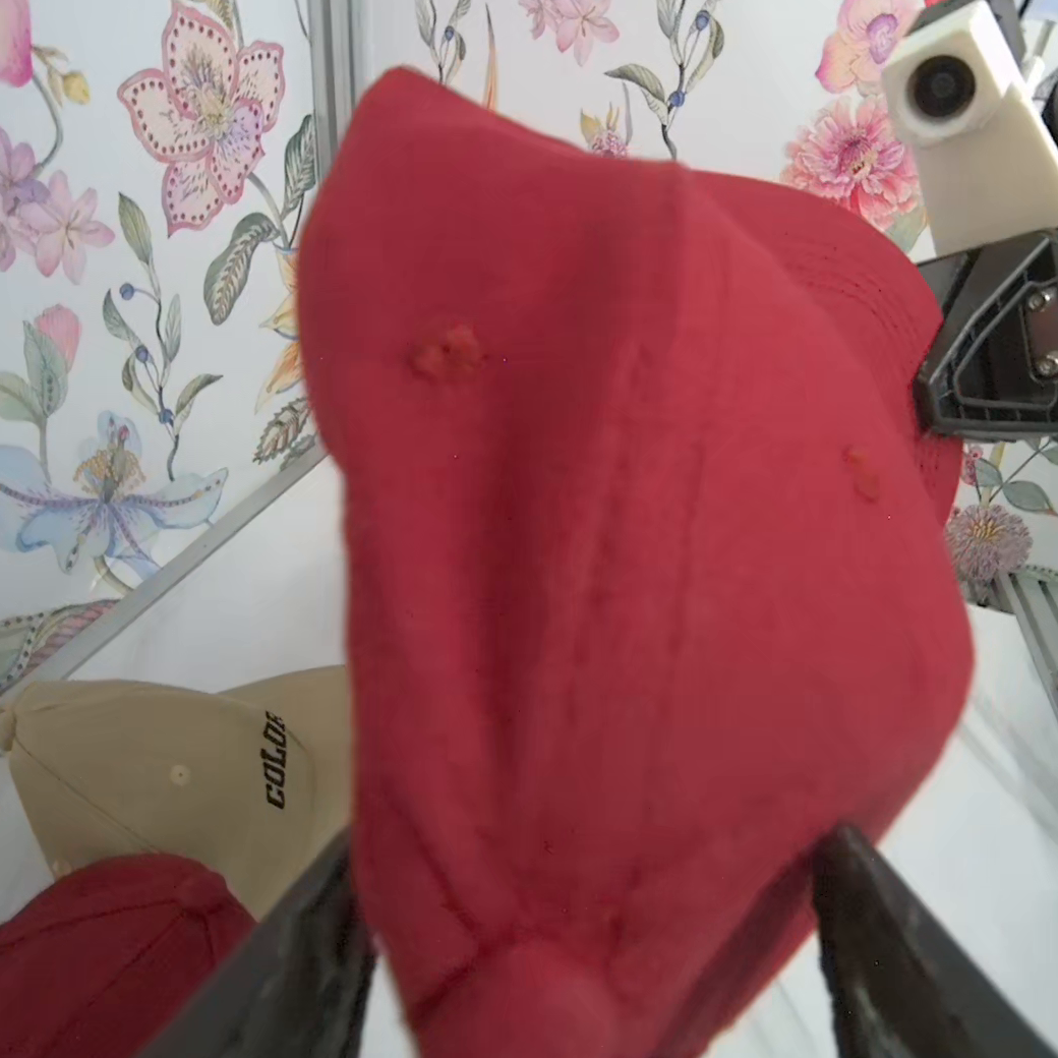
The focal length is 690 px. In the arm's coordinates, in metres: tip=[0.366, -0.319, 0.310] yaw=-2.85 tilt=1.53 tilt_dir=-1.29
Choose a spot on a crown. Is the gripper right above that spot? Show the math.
Crown: pixel (637, 514)
Where the gripper would land: (600, 863)
Offset right in the picture ≈ -0.002 m
Offset up in the picture ≈ 0.007 m
Picture right, in the arm's axes = (cos(yaw), sin(yaw)) = (cos(-2.85), sin(-2.85)) = (-0.958, -0.287)
Picture up, in the arm's axes = (-sin(yaw), cos(yaw)) = (0.287, -0.958)
Move = offset right × picture right + offset up × picture up = -0.002 × (-0.958, -0.287) + 0.007 × (0.287, -0.958) = (0.004, -0.006) m
New position = tip + move = (0.366, -0.319) + (0.004, -0.006) = (0.370, -0.325) m
Distance to move = √(0.004² + (-0.006)²) = 0.007 m
Lined up (within 0.02 m)? 0.007 < 0.02, so yes
